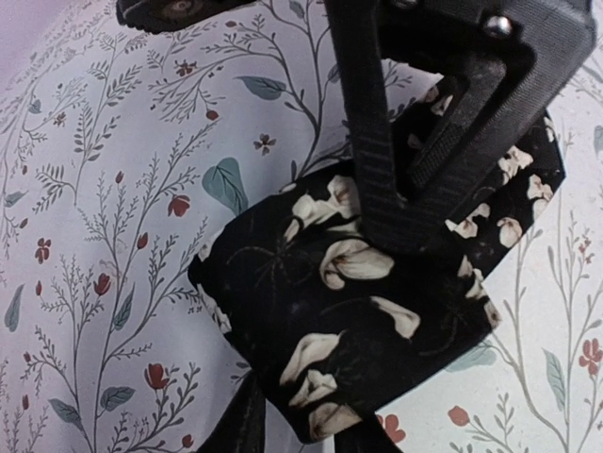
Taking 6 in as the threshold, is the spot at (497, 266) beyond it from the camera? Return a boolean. false
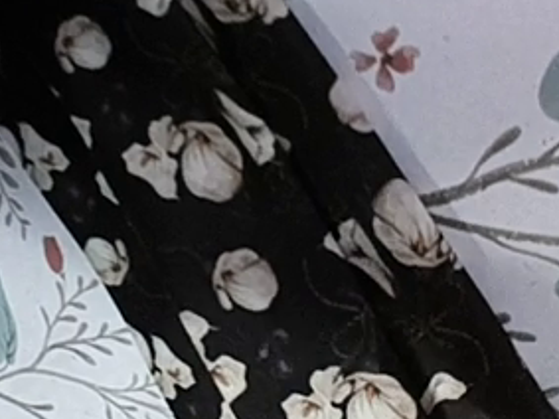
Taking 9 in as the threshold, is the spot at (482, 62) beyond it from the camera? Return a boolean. false
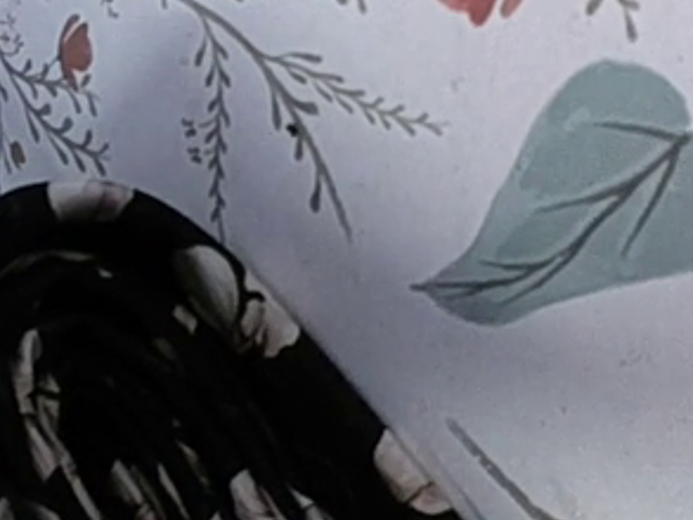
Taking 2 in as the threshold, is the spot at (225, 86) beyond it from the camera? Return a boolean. true
